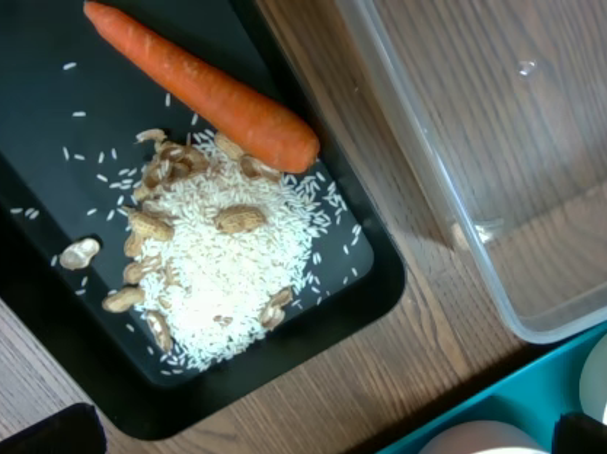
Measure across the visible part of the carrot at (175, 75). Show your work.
True span ≈ 12.6 cm
Endpoints: (97, 28), (315, 160)
Span in the image = √((315 - 97)² + (160 - 28)²) = 255 px
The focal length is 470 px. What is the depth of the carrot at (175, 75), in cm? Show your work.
Distance from the camera = focal length × true span / span in the image = 470 × 12.6 / 255 = 23.2 cm
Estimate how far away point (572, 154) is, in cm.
28.6
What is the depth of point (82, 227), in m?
0.269
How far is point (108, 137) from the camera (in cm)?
25.7
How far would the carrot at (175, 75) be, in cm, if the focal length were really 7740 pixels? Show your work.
Distance from the camera = focal length × true span / span in the image = 7740 × 12.6 / 255 = 382.4 cm
